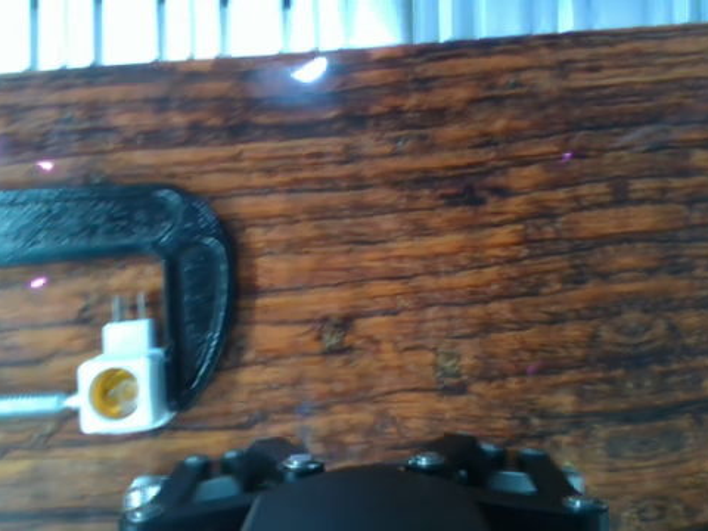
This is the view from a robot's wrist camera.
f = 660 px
Query: If the arm was aimed at the white socket block near (132, 354) but stopped at the black C-clamp, on which side of its target did it miss, left or right?
Result: left
Query: To bring the black C-clamp toward the white socket block near (132, 354), should the gripper drag it rightward in the image?
Result: yes
Query: Would the black C-clamp have a smaller row number than the white socket block near (132, 354) in an image array where row 0 is the top?
Result: yes
